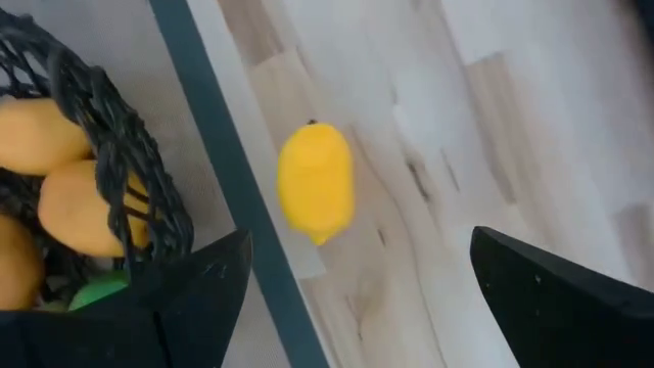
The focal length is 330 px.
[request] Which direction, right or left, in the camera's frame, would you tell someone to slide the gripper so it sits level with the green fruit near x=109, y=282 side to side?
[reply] left
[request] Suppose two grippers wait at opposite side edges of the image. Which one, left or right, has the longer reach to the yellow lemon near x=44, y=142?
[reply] right
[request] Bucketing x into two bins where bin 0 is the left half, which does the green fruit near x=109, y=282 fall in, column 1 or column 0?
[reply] column 0
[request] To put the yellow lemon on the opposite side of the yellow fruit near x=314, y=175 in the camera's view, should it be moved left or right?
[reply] right
